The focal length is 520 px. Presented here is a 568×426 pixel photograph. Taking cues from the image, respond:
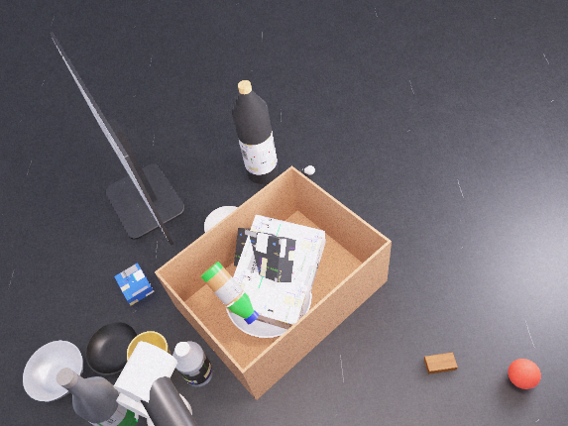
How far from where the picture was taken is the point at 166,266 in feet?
3.638

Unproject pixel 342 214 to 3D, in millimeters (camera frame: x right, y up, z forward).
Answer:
(129, -4, 1174)

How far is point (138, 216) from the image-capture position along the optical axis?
4.593ft

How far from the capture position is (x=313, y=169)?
4.649ft

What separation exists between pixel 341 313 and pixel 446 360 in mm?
228

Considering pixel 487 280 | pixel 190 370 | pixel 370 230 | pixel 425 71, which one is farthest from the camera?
pixel 425 71

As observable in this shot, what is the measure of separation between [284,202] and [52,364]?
664 millimetres

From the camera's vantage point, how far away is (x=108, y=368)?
3.799ft

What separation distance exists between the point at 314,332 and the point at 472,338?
33.3 cm

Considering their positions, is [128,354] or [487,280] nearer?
[128,354]

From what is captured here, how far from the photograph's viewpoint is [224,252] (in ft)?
4.059

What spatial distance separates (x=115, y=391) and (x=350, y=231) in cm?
59.8

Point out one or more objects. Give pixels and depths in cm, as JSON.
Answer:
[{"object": "bottle", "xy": [100, 405], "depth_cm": 91.6}, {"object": "monitor", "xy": [124, 187], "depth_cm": 146.6}]

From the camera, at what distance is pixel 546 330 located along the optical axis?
3.681 feet

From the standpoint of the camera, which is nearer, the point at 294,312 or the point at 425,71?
the point at 294,312

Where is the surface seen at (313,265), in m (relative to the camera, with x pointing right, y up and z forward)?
(0.062, -0.109, 1.105)

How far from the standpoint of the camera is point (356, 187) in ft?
4.562

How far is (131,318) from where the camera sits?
4.046 ft
